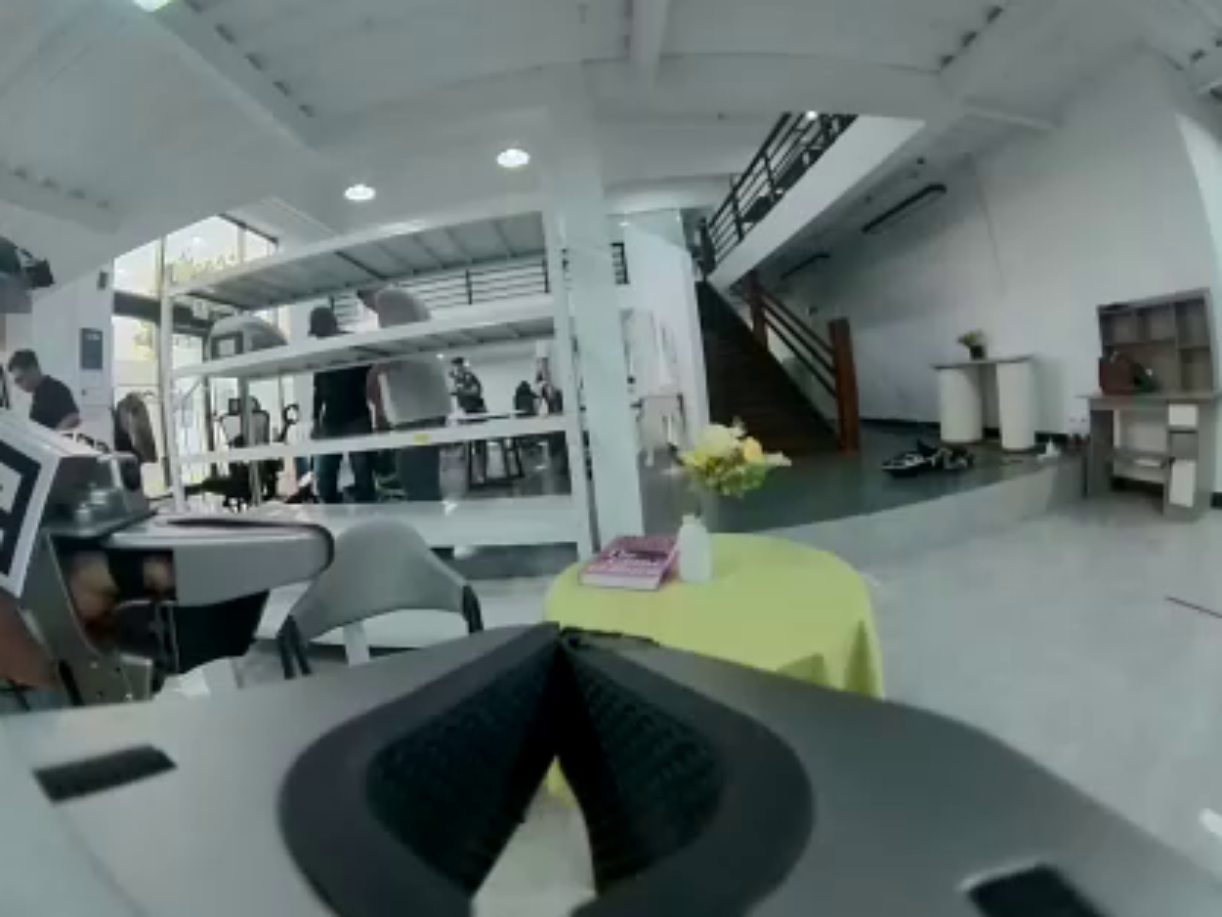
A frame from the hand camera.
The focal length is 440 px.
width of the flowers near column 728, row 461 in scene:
14.2 cm.
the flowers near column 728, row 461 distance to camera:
77.9 cm.
